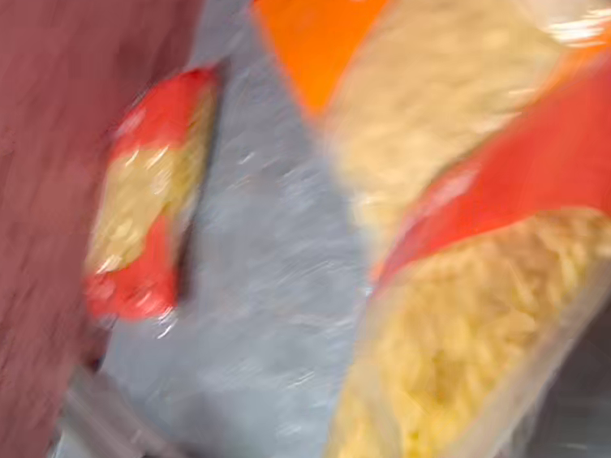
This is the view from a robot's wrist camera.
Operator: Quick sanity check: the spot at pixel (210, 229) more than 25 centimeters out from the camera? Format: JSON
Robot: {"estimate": true}
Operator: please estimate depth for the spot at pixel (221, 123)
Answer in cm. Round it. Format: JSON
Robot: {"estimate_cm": 51}
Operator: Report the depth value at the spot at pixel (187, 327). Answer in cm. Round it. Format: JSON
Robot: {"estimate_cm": 48}
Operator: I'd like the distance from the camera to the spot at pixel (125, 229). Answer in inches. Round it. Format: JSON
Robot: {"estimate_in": 20}
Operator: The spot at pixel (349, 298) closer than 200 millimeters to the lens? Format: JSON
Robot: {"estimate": false}
